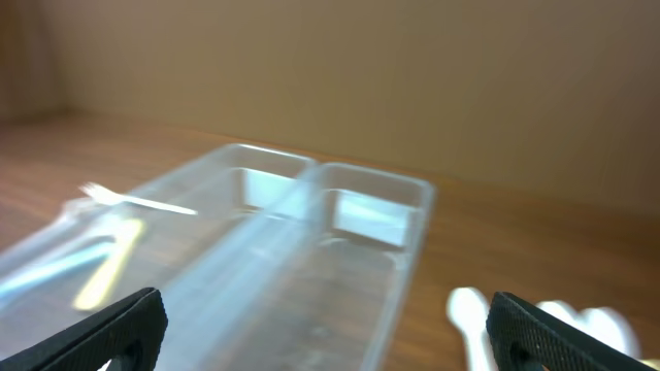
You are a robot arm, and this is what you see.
[INFO] gripper advance to level with the white spoon at [466, 303]: 18.6 cm
[INFO] the yellow utensil at [93, 297] depth from viewpoint: 33.0 cm
[INFO] the white spoon at [466, 303] side relative to gripper (left/right): right
[INFO] fingertip-to-yellow utensil at [93, 297] lateral offset: 23.4 cm to the left
